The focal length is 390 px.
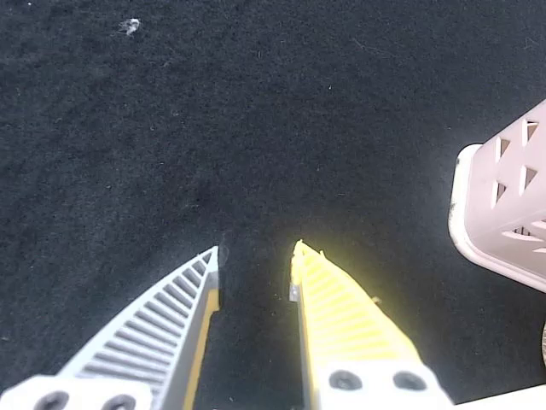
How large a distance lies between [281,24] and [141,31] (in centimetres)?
7.6

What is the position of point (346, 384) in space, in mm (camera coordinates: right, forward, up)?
(16, 77, -36)

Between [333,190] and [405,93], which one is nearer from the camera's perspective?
[333,190]

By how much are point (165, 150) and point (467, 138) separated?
16.3cm

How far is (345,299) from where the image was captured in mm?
107

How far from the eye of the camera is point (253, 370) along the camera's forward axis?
15.0 centimetres

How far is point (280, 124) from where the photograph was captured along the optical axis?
0.632 feet

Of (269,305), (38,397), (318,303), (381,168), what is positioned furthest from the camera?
(381,168)

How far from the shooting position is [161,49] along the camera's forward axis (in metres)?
0.193

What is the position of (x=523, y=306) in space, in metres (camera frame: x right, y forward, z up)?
(0.123, 0.184, -0.050)

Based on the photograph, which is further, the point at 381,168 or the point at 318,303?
the point at 381,168

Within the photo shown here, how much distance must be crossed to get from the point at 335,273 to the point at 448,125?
14.2 cm

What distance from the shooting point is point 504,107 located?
23.1cm

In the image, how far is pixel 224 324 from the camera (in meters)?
0.153

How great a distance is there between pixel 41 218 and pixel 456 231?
18.1 cm

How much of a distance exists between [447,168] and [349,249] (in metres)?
0.075

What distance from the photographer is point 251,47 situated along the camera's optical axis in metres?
0.206

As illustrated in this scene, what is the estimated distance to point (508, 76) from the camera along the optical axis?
0.242m

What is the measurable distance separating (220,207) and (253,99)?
2.38 inches

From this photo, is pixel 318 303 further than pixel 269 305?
No

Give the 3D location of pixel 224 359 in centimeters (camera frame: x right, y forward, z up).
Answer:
(-1.5, 14.9, -6.0)

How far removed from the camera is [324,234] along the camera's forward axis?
6.95 inches

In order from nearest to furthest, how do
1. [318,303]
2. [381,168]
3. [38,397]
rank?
[38,397]
[318,303]
[381,168]
